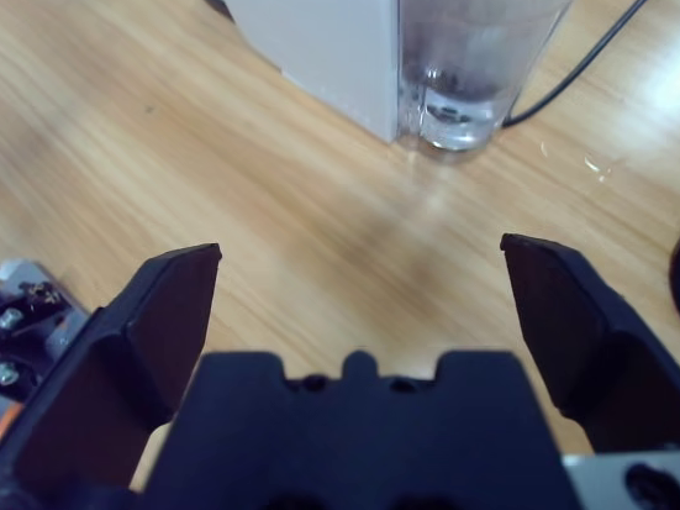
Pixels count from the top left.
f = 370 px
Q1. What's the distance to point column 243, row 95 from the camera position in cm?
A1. about 34.5 centimeters

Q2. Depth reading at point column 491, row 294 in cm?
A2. about 27.4 centimeters

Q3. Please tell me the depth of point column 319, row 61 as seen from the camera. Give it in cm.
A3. about 27.8 centimeters

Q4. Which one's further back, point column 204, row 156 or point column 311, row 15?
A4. point column 204, row 156

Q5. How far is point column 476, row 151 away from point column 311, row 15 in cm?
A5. about 15.2 centimeters

